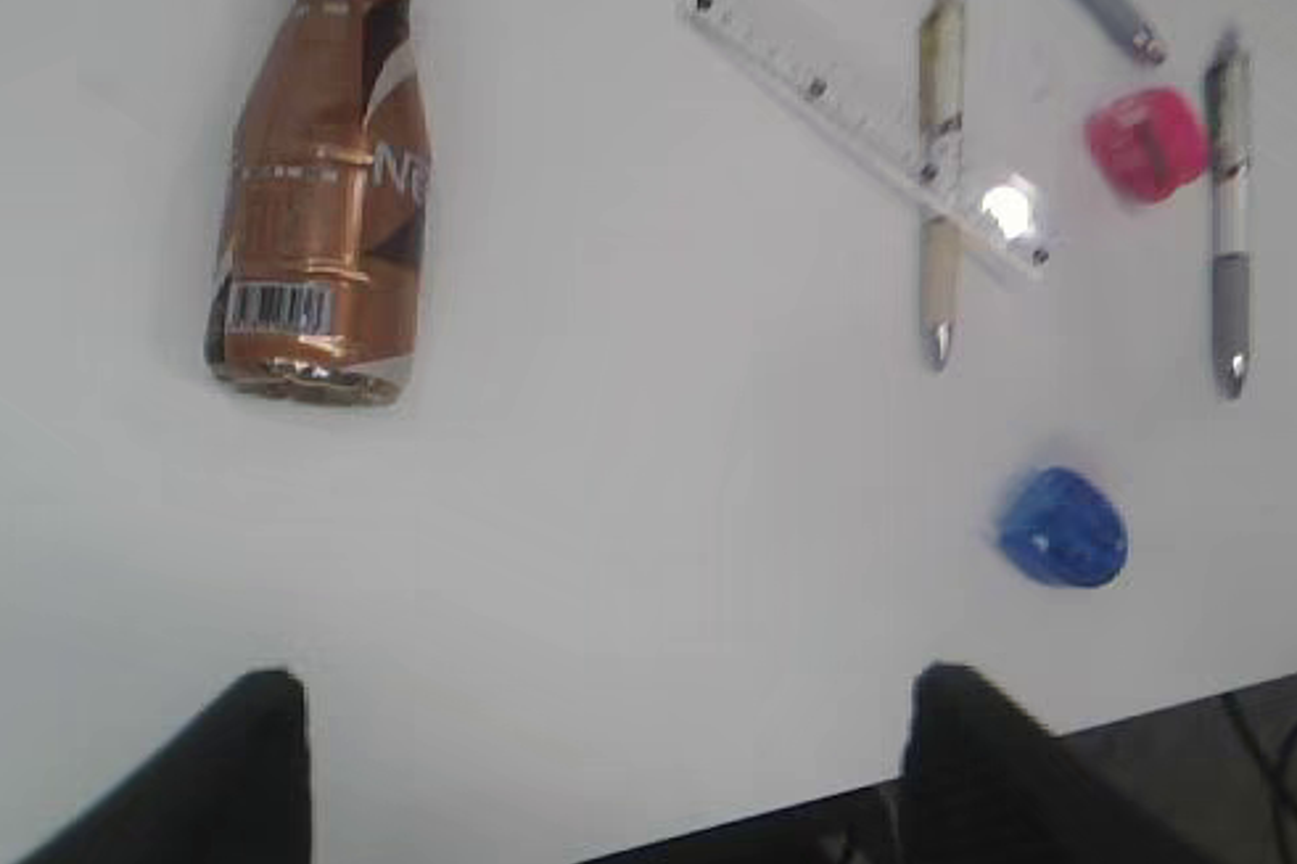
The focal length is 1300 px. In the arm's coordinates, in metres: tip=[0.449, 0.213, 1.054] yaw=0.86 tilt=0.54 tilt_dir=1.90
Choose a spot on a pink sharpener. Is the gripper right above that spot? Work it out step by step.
Pink sharpener: at (1145, 138)
Spot straight below the gripper: (322, 603)
Error right in the picture ≈ 0.287 m
Error up in the picture ≈ 0.164 m
Picture right, in the arm's axes = (cos(yaw), sin(yaw)) = (cos(0.86), sin(0.86)) = (0.652, 0.758)
Picture up, in the arm's axes = (-sin(yaw), cos(yaw)) = (-0.758, 0.652)
Move = error right × picture right + error up × picture up = 0.287 × (0.652, 0.758) + 0.164 × (-0.758, 0.652) = (0.063, 0.324) m
Target = tip + move = (0.449, 0.213) + (0.063, 0.324) = (0.512, 0.537) m
Distance to move = √(0.063² + 0.324²) = 0.330 m
Lined up (within 0.02 m)? 0.330 ≥ 0.02, so no
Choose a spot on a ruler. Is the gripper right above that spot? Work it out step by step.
Ruler: at (775, 40)
Spot straight below the gripper: (322, 603)
Error right in the picture ≈ 0.153 m
Error up in the picture ≈ 0.195 m
Picture right, in the arm's axes = (cos(yaw), sin(yaw)) = (cos(0.86), sin(0.86)) = (0.652, 0.758)
Picture up, in the arm's axes = (-sin(yaw), cos(yaw)) = (-0.758, 0.652)
Move = error right × picture right + error up × picture up = 0.153 × (0.652, 0.758) + 0.195 × (-0.758, 0.652) = (-0.048, 0.243) m
Target = tip + move = (0.449, 0.213) + (-0.048, 0.243) = (0.401, 0.456) m
Distance to move = √((-0.048)² + 0.243²) = 0.248 m
Lined up (within 0.02 m)? 0.248 ≥ 0.02, so no
